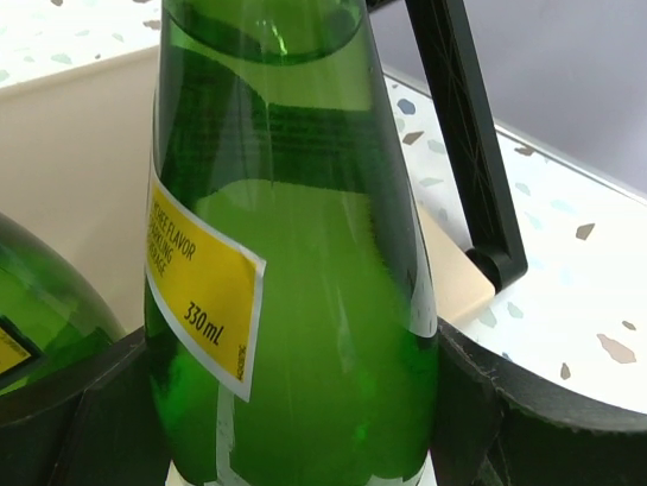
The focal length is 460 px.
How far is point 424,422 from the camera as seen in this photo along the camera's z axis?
10.1cm

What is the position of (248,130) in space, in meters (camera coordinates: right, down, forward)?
(-0.012, -0.018, 0.074)

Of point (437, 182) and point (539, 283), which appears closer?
point (539, 283)

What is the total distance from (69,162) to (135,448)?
189 mm

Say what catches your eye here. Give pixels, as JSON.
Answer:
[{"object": "green glass bottle", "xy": [297, 309]}]

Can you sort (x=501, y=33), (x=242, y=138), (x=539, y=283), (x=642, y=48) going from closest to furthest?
(x=242, y=138), (x=539, y=283), (x=642, y=48), (x=501, y=33)

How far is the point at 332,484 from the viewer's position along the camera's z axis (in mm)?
89

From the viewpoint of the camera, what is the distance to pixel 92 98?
267 millimetres

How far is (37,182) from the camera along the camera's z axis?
0.767 ft

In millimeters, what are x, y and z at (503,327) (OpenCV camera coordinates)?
(93, 44, 237)

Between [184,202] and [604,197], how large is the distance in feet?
0.96

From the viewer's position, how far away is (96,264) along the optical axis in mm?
211

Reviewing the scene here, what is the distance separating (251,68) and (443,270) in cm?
16.8

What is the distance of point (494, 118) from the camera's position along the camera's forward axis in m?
0.37

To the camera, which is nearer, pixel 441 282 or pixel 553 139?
pixel 441 282

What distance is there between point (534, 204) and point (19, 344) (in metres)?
0.28

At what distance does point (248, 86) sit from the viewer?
7.3cm

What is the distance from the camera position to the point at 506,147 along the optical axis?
30.8cm
